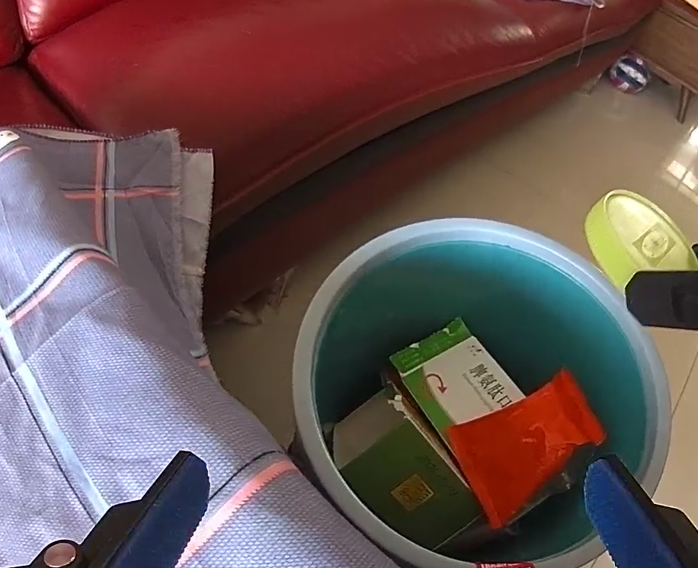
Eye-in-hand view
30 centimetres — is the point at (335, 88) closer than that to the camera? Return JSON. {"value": false}
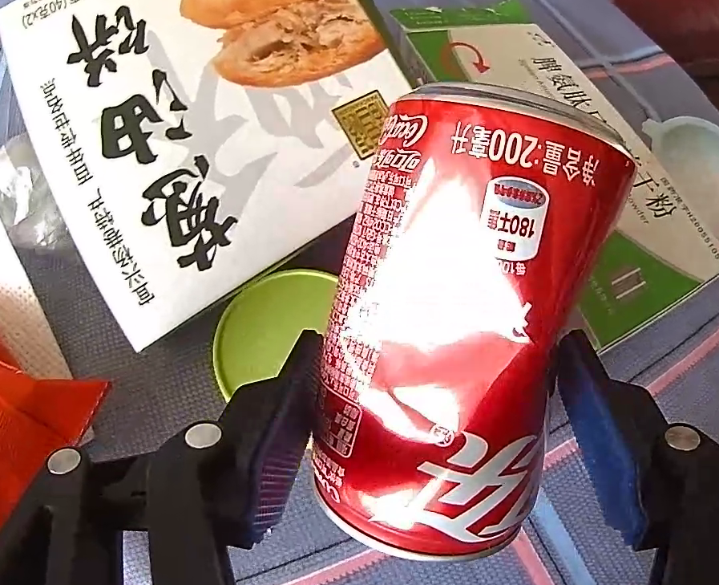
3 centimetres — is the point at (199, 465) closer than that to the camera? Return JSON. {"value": false}
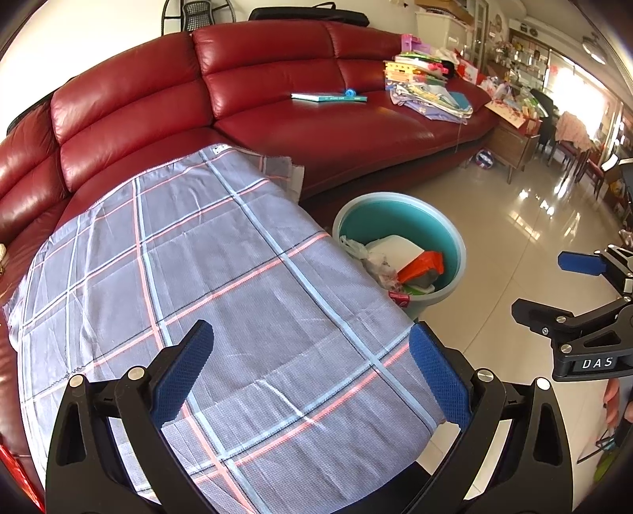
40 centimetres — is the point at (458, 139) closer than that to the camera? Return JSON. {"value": false}
